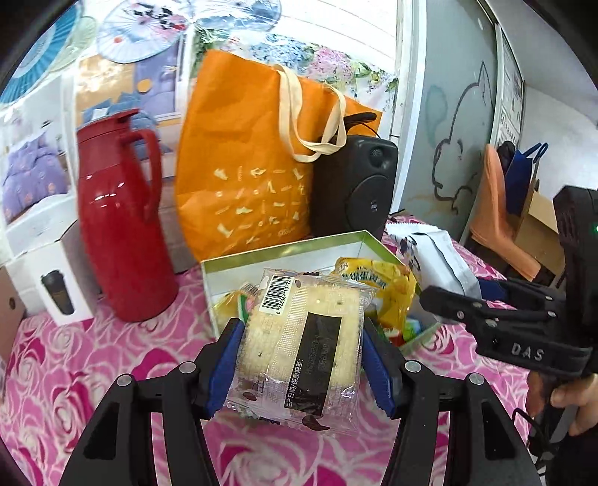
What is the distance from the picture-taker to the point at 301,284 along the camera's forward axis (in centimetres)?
12.1

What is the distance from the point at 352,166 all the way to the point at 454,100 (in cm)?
64.9

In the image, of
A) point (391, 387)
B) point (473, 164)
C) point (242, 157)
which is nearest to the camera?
point (391, 387)

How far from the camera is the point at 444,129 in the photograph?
572mm

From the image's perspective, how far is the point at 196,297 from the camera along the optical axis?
12.90 inches

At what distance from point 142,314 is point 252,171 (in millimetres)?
278

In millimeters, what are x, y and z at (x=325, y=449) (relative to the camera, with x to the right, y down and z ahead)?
(26, 189, 175)

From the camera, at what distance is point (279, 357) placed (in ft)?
0.33

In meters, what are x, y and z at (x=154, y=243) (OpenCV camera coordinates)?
(-0.207, -0.027, 0.280)

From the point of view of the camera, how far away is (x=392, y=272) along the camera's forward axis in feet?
0.81

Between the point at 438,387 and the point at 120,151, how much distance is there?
1.149ft

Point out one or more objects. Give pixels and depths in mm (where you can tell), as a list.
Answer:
- yellow snack bag (385, 284): 235 mm
- clear-wrapped cracker packet (305, 348)
- red jug (120, 228): 228 mm
- orange tote bag (243, 180): 322 mm
- white carton (49, 284)

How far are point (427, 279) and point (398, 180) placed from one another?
1.668 ft

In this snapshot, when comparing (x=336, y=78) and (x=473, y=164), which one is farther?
(x=473, y=164)

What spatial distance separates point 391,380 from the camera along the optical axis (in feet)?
0.23

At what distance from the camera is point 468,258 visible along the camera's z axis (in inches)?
19.45

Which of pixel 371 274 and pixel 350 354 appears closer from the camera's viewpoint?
pixel 350 354

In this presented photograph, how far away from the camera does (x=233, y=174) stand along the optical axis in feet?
1.00
